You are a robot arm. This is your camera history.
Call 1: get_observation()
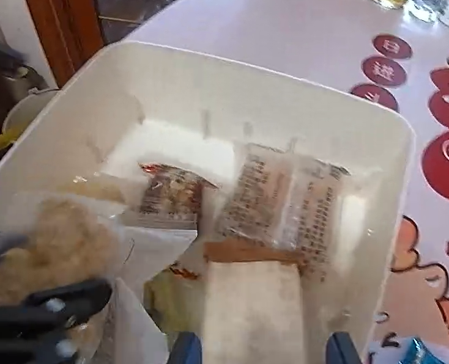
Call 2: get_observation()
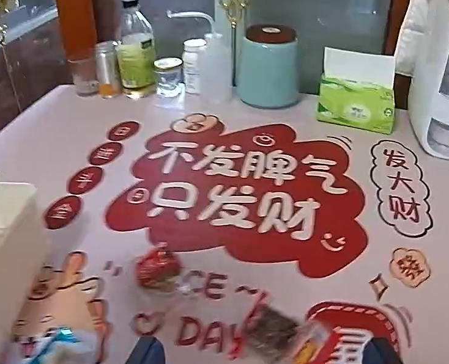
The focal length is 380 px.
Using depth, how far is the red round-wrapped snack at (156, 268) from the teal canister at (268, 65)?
404 millimeters or so.
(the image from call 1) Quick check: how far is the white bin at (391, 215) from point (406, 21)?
It comes to 434 millimeters.
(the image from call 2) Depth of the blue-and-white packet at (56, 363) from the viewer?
I'd say 276 millimeters.
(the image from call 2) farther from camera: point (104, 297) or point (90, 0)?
Point (90, 0).
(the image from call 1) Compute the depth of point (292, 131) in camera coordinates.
Roughly 286 millimeters.
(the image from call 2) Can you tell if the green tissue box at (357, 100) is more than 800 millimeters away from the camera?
No.
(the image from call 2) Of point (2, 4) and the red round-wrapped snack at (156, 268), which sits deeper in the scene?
Point (2, 4) lies farther out.
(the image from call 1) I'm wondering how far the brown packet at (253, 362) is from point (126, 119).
It comes to 241 millimeters.
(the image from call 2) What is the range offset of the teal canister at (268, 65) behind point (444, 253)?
Looks like 225 millimeters.
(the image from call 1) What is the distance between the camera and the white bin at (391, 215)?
Looks like 198 millimeters.
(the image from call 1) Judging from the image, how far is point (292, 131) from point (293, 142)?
Estimated: 12 millimeters.
